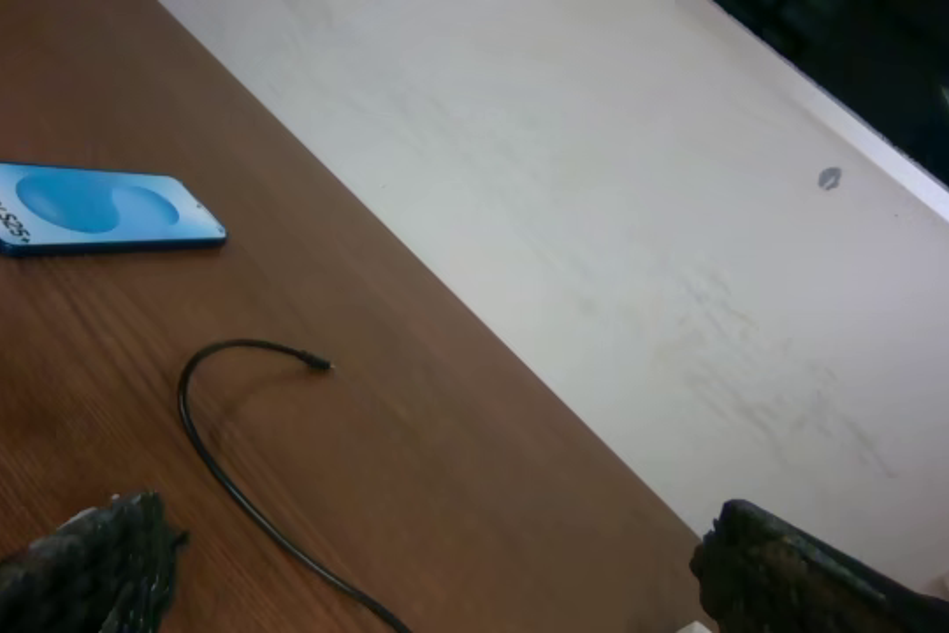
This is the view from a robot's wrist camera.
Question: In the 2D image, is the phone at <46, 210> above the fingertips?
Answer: Yes.

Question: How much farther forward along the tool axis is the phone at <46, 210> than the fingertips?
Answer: 10.1 in forward.

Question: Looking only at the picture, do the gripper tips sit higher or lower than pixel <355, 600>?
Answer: Higher.

